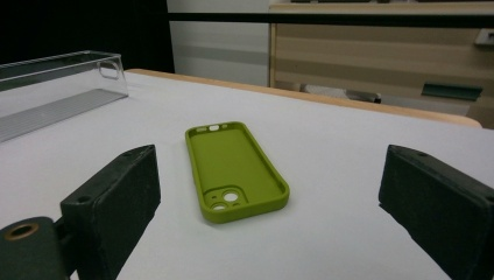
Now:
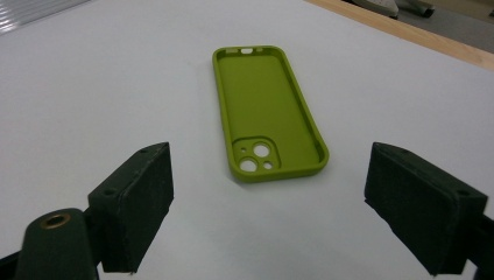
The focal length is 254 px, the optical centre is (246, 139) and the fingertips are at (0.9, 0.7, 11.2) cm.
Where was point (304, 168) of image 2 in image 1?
[269, 200]
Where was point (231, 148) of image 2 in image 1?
[202, 197]
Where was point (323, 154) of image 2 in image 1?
[284, 188]
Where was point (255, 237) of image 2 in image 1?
[229, 268]
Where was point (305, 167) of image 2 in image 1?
[270, 199]
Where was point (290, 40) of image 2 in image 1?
[251, 118]
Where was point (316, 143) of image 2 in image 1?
[278, 183]
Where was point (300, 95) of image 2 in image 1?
[261, 152]
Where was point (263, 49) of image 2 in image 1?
[228, 125]
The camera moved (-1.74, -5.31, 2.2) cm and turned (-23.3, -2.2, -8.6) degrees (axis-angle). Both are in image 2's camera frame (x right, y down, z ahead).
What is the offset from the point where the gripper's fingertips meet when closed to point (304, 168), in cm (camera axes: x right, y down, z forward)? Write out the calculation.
In image 1: (269, 200)
Lens distortion: small
Corrected for the turn = (269, 200) rotated by (23.3, 2.2, 8.6) degrees = (277, 99)
Disparity in y = 99 - 168 = -69 px
Pixels from centre = 99 - 139 = -40 px
Depth = (focal length × move down - pixels from centre × move ahead) / disparity = (254 × (-5.31) - (-40) × 2.2) / (-69) = (-1348.74 - (-88)) / (-69) = -1260.74 / (-69) = 18.3 cm
Right of the camera = (x - centre x) × depth / focal length = (304 - 246) × 18.3 / 254 = 4.2 cm
Down from the camera = (y - centre y) × depth / focal length = (168 - 139) × 18.3 / 254 = 2.1 cm
From the fingertips = (right, down, depth) - fingertips = (4.2, 2.1, 18.3) - (0.9, 0.7, 11.2) = (3.3, 1.4, 7.1) cm
Would closing now pinch that exact spot? no
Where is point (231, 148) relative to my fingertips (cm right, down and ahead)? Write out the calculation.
In image 1: (202, 197)
Lens distortion: small
Corrected for the turn = (202, 197) rotated by (23.3, 2.2, 8.6) degrees = (212, 86)
Disparity in y = 86 - 148 = -62 px
Pixels from centre = 86 - 139 = -53 px
Depth = (focal length × move down - pixels from centre × move ahead) / disparity = (254 × (-5.31) - (-53) × 2.2) / (-62) = (-1348.74 - (-116.6)) / (-62) = -1232.14 / (-62) = 19.9 cm
Right of the camera = (x - centre x) × depth / focal length = (231 - 246) × 19.9 / 254 = -1.2 cm
Down from the camera = (y - centre y) × depth / focal length = (148 - 139) × 19.9 / 254 = 0.7 cm
From the fingertips = (right, down, depth) - fingertips = (-1.2, 0.7, 19.9) - (0.9, 0.7, 11.2) = (-2.1, 0.0, 8.7) cm
Would closing now pinch that exact spot? no
